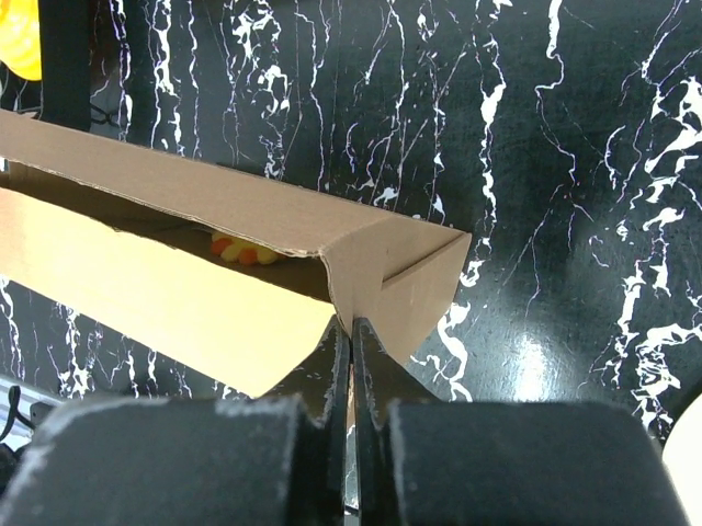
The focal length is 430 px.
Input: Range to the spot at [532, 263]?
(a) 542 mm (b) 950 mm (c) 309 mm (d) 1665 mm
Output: (c) 309 mm
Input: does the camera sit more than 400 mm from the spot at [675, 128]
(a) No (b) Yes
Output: (a) No
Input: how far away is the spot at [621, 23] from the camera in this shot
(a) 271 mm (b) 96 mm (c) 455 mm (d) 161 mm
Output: (a) 271 mm
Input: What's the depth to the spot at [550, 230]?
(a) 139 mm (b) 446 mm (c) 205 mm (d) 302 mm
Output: (d) 302 mm
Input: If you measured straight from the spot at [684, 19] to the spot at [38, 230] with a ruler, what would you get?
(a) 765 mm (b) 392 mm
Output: (b) 392 mm
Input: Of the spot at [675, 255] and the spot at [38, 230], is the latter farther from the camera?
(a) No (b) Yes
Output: (a) No
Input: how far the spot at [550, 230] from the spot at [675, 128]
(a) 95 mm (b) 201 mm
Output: (a) 95 mm
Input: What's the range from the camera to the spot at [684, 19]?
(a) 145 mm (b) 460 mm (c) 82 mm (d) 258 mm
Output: (d) 258 mm
